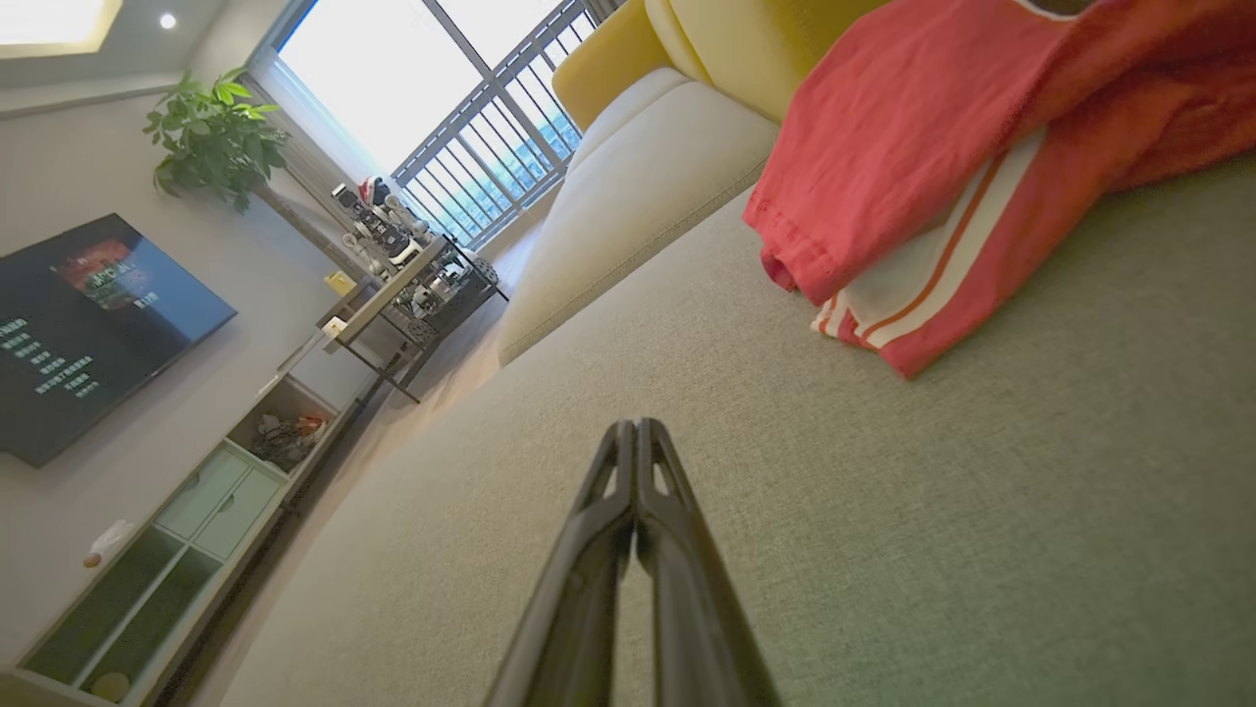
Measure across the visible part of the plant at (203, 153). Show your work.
True span ≈ 72.7 cm
Opposite edges: (166, 191), (252, 105)
Span in the image = √((252 - 166)² + (191 - 105)²) = 122 px
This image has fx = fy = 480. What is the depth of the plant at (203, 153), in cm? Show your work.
Depth = focal length × true span / span in the image = 480 × 72.7 / 122 = 286.0 cm
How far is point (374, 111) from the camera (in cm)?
363.8
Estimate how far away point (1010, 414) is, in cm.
16.0
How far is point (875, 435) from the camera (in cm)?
18.7
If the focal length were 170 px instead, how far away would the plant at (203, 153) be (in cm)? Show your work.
Depth = focal length × true span / span in the image = 170 × 72.7 / 122 = 101.3 cm
